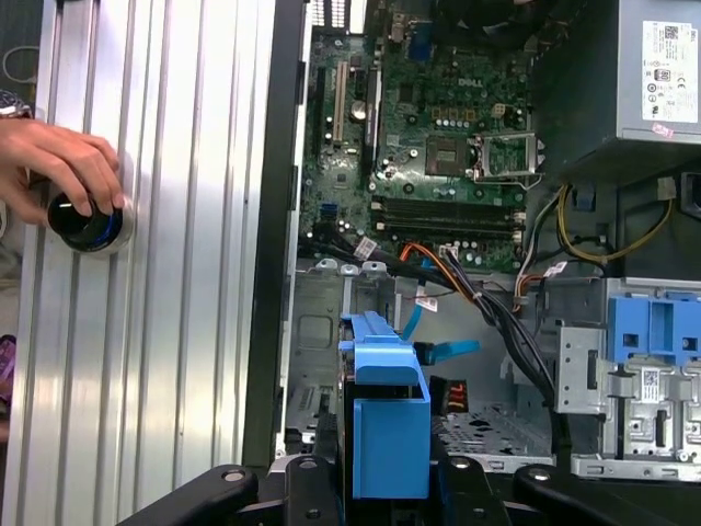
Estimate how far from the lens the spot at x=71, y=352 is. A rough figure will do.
roughly 18 inches
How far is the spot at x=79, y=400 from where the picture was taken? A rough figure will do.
roughly 18 inches
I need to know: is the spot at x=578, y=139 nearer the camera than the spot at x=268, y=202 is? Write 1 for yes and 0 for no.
0
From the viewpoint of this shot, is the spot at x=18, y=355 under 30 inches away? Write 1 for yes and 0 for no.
1
